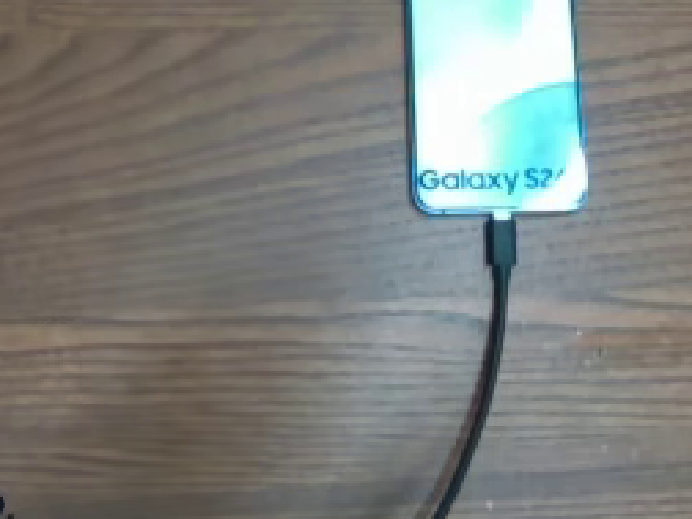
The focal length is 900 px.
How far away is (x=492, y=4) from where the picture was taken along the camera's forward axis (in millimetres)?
387

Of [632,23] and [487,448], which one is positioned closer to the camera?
[487,448]

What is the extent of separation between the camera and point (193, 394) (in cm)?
37.1

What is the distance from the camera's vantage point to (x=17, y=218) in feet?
1.243

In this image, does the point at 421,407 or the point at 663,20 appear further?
the point at 663,20

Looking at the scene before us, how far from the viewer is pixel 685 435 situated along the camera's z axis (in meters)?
0.373

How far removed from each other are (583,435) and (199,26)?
0.241 m

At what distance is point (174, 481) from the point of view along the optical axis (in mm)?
367

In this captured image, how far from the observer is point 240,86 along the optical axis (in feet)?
1.273

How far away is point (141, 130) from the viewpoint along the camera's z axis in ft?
1.263

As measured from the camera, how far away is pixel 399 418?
372 mm

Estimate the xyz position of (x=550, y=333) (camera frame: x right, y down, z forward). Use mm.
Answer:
(88, 31, 377)

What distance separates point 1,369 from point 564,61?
266 millimetres

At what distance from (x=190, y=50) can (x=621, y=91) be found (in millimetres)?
193

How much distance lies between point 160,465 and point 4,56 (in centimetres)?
18.3

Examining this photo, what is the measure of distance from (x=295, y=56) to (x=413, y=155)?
0.068 m

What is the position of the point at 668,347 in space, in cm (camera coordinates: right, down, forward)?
(14.0, 3.8, 37.7)

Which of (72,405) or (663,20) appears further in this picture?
(663,20)

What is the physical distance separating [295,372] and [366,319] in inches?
1.41

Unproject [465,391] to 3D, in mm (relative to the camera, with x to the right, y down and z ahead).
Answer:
(51, 54, 374)

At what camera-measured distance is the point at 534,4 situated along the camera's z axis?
387 mm
